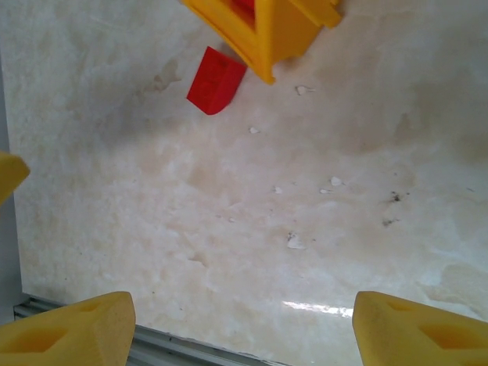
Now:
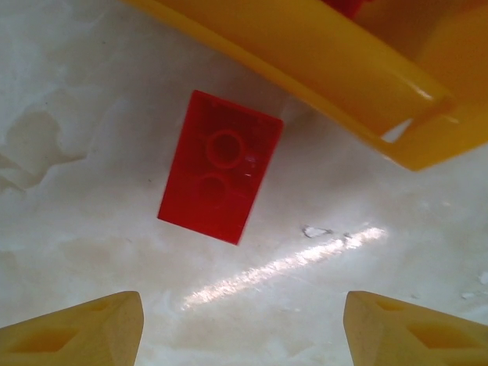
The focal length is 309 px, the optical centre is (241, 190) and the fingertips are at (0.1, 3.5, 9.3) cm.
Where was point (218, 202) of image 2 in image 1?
[207, 94]
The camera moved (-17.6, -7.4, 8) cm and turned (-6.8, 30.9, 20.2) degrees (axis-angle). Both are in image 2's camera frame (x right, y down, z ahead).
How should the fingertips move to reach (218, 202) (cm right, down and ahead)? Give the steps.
In image 1: (207, 94)
Lens distortion: small
Corrected for the turn = (207, 94) rotated by (6.8, -30.9, -20.2) degrees = (-53, 77)
Disparity in x = -53 - 218 = -271 px
Pixels from centre = -53 - 241 = -294 px
Depth = (focal length × move right - pixels from centre × move ahead) / disparity = (309 × (-17.6) - (-294) × 8) / (-271) = (-5438.4 - (-2352)) / (-271) = -3086.4 / (-271) = 11.4 cm
Right of the camera = (x - centre x) × depth / focal length = (218 - 241) × 11.4 / 309 = -0.8 cm
Down from the camera = (y - centre y) × depth / focal length = (202 - 190) × 11.4 / 309 = 0.4 cm
From the fingertips = (right, down, depth) - fingertips = (-0.8, 0.4, 11.4) - (0.1, 3.5, 9.3) = (-0.9, -3.1, 2.1) cm
If I closed now, would that point be between the fingertips? no
